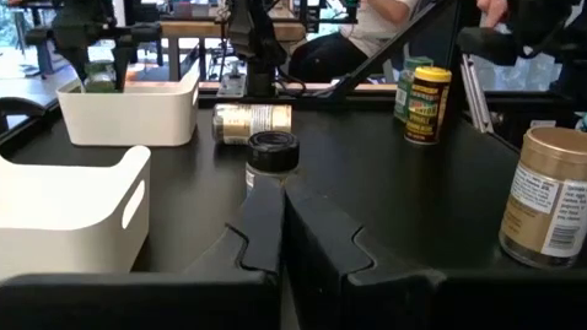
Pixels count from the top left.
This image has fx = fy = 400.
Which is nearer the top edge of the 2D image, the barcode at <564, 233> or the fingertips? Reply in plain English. The fingertips are closer to the top edge than the barcode at <564, 233>.
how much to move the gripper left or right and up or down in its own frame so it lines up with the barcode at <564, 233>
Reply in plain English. The alignment correction needed for the barcode at <564, 233> in the end effector's frame is 25.7 centimeters right and 13.9 centimeters down.
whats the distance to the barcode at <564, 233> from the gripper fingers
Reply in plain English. From the end effector fingertips to the barcode at <564, 233> it is 34.4 centimeters.
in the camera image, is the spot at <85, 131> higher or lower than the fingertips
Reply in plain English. In the camera image, the spot at <85, 131> appears higher than the fingertips.
